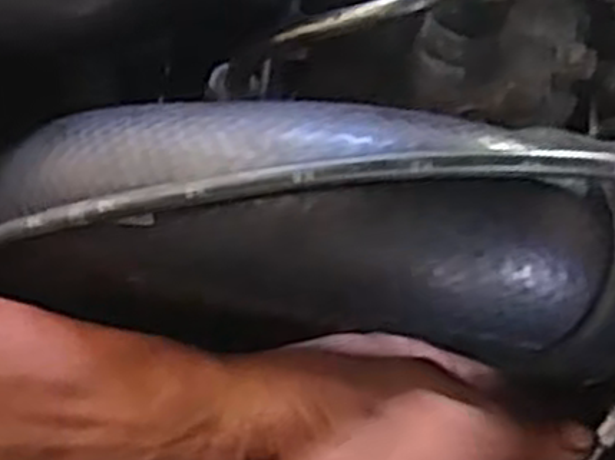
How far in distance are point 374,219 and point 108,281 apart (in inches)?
3.56

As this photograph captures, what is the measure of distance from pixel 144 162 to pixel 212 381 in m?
0.077

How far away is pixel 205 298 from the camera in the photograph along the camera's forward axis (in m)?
0.325

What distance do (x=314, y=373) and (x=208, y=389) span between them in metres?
0.035

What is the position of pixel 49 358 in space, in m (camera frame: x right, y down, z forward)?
(-0.079, 0.040, 0.320)

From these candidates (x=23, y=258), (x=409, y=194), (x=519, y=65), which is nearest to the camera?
(x=409, y=194)

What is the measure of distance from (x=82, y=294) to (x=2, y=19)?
0.096 metres

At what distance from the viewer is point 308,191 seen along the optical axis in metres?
0.294

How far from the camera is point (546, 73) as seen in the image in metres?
0.448

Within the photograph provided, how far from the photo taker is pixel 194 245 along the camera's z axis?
0.312m

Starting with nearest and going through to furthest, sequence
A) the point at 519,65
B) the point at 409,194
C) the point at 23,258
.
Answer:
the point at 409,194 → the point at 23,258 → the point at 519,65

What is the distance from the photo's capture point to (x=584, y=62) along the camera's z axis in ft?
1.501

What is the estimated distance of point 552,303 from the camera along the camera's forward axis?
31.4 centimetres

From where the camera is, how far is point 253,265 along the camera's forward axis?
12.29 inches

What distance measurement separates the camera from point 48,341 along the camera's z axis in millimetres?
322

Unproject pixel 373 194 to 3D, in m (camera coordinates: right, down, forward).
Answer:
(0.017, -0.009, 0.295)

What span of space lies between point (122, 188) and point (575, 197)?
0.129m

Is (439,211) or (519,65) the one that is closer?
(439,211)

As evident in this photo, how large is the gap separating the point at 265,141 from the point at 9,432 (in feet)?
0.381

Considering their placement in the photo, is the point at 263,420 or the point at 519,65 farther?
the point at 519,65

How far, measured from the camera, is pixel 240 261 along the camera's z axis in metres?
0.312

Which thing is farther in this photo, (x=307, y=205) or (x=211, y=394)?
(x=211, y=394)

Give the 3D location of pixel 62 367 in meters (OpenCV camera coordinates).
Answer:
(-0.075, 0.042, 0.321)
